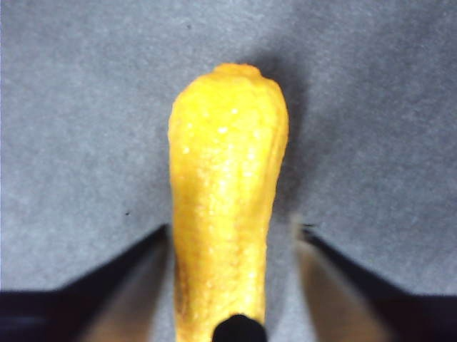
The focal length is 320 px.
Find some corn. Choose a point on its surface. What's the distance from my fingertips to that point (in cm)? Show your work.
Where the fingertips would meet: at (233, 232), depth ≈ 13.4 cm
Corn: at (225, 192), depth ≈ 10.0 cm
Ahead = object depth - fingertip depth = 10.0 - 13.4 = -3.4 cm
Right of the fingertips ≈ -0.3 cm
Down from the fingertips ≈ -1.9 cm
Straight-line distance = √(ahead² + right² + down²) = √((-3.4)² + (-0.3)² + (-1.9)²) = 3.9 cm
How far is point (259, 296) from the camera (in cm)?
11.0
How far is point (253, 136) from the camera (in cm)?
9.7
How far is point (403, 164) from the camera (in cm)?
13.3
